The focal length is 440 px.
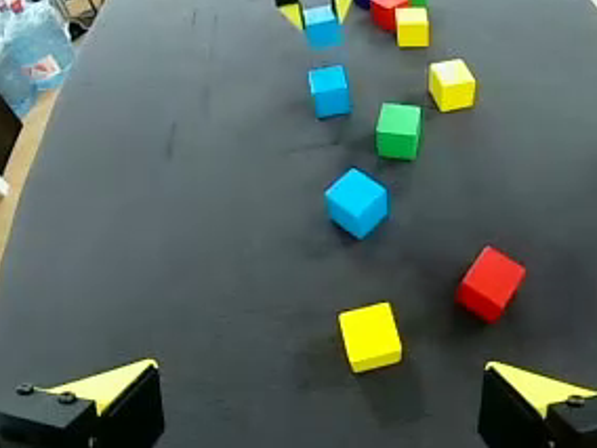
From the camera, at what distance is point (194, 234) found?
0.34 m

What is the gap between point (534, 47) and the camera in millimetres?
379

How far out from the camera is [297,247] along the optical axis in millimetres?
316

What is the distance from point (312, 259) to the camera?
30.8 cm

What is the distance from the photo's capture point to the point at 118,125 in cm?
43.2

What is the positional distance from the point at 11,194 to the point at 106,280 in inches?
62.07

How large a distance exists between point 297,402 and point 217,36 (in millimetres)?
407

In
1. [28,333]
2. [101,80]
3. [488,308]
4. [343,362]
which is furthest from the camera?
[101,80]

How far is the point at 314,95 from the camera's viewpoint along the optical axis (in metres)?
0.36

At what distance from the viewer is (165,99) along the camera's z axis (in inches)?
17.19

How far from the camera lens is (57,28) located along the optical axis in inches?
69.87

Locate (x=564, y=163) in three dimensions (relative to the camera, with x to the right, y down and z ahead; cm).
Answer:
(21.1, -4.7, 30.6)

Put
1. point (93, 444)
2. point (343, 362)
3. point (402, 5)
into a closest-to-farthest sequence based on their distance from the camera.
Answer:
point (93, 444), point (343, 362), point (402, 5)

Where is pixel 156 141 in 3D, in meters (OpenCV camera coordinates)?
(-0.136, -0.077, 0.405)

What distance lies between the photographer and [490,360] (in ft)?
0.81

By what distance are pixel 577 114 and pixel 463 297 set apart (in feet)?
0.70

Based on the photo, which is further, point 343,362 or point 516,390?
point 343,362

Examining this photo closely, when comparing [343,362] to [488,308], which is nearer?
[488,308]

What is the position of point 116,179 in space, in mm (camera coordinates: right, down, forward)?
(-170, -40, 389)

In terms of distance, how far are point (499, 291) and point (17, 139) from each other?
6.880ft

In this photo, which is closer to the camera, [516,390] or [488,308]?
[516,390]

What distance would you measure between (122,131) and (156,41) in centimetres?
15.9

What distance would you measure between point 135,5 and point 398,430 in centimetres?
64.7
